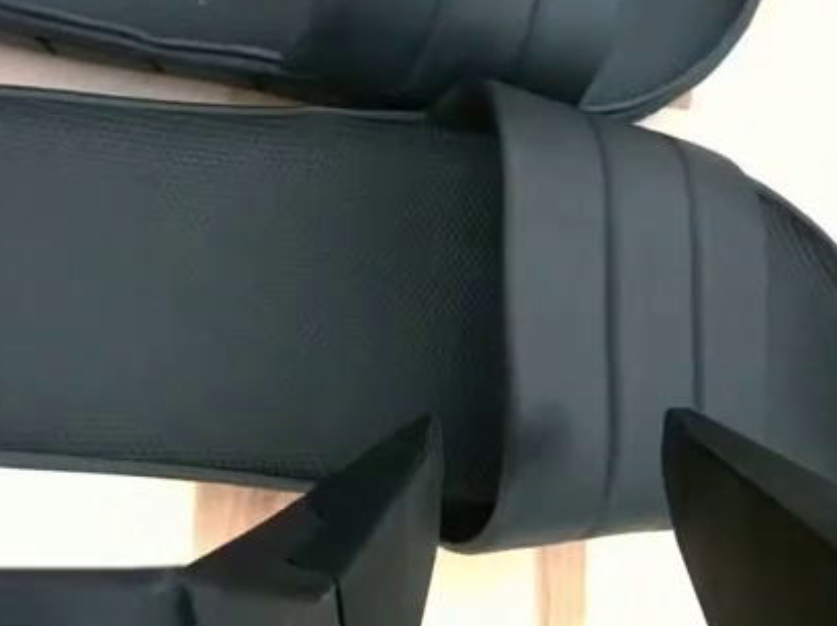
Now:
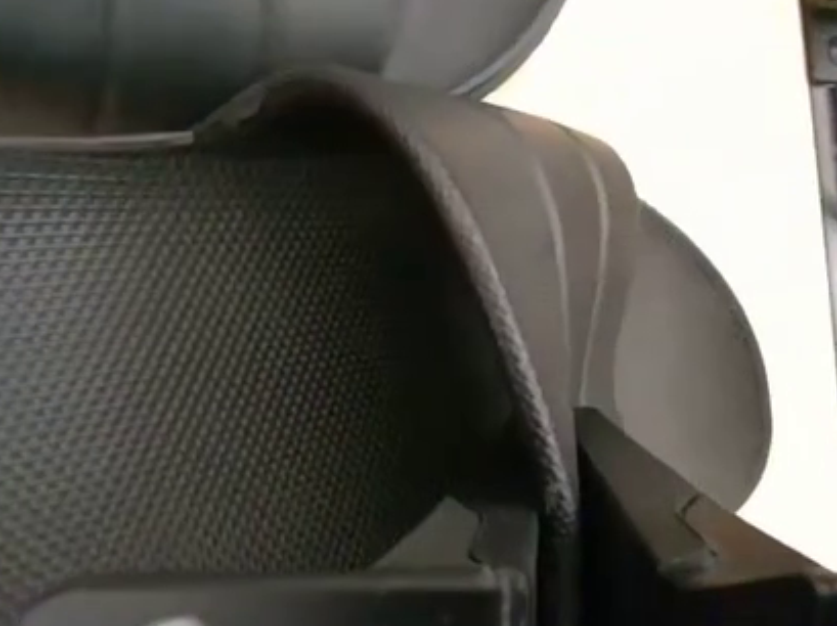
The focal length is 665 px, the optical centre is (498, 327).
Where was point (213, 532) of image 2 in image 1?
[420, 395]
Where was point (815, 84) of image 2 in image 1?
out of view
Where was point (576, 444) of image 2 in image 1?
on the gripper
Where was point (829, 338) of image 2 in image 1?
out of view
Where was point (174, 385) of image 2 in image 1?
[411, 280]
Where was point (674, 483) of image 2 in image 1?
on the gripper
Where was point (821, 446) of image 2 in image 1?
out of view
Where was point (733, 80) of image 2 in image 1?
out of view
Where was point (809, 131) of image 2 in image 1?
out of view
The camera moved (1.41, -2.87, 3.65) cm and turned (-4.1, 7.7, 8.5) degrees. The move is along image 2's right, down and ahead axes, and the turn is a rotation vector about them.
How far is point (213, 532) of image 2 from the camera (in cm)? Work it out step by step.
In image 1: (420, 395)
Lens distortion: small
Corrected for the turn = (420, 395) rotated by (4.1, -7.7, -8.5) degrees = (336, 366)
Parallax in y = 366 − 532 = -166 px
Pixels from centre = 366 − 327 = 39 px
Depth = (focal length × move down − pixels from centre × move ahead) ÷ parallax = (665 × (-2.87) − 39 × 3.65) ÷ (-166) = (-1908.55 − 142.35) ÷ (-166) = -2050.9 ÷ (-166) = 12.4 cm
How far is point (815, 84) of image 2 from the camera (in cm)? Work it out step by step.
In image 1: out of view, so can't triangulate
Depth ≈ 21.5 cm
